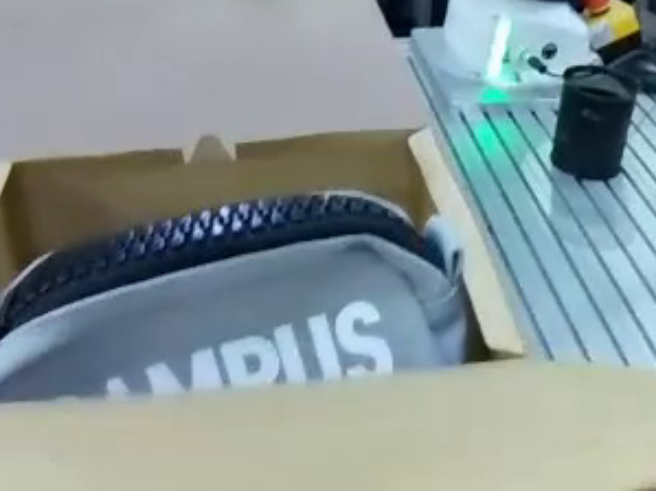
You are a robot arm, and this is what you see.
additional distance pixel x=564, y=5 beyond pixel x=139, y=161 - 510 mm
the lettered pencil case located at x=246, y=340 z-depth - 329 mm
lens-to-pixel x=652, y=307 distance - 639 mm
